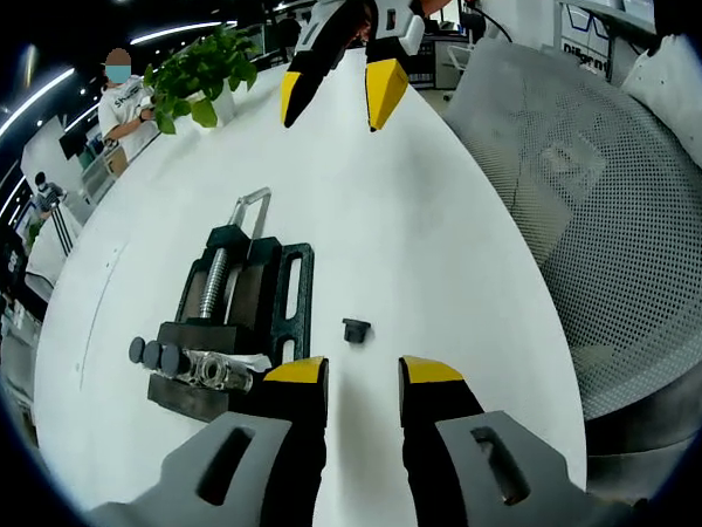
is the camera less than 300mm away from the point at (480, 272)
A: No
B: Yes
B
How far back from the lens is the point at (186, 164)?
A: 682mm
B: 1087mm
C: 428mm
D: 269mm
C
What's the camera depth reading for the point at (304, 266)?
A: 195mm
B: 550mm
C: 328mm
A
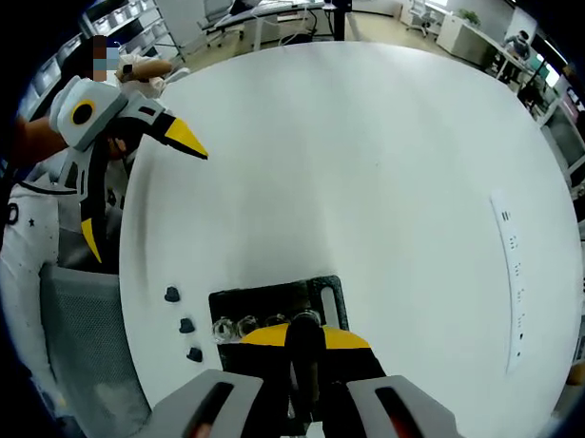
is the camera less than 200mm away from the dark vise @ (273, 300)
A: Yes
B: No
A
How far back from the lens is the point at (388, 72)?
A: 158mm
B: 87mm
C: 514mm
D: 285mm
D
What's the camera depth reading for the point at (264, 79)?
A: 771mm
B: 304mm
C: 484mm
B
